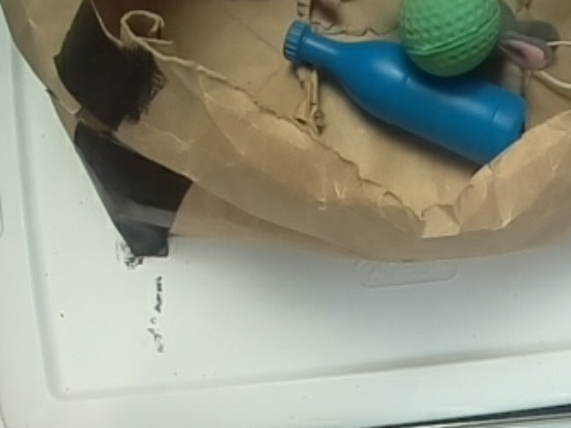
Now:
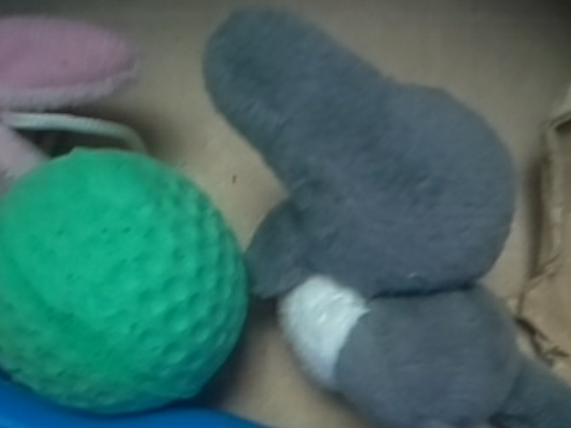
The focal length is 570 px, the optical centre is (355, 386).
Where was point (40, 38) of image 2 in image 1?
out of view
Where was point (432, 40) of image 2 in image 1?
out of view
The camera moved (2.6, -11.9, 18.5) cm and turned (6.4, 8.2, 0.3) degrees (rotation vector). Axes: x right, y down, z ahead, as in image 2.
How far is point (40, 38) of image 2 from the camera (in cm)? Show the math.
Match in image 1: out of view, so can't triangulate
Estimated depth: about 9.1 cm
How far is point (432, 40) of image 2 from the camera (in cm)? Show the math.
Match in image 1: out of view, so can't triangulate
Estimated depth: about 12.1 cm
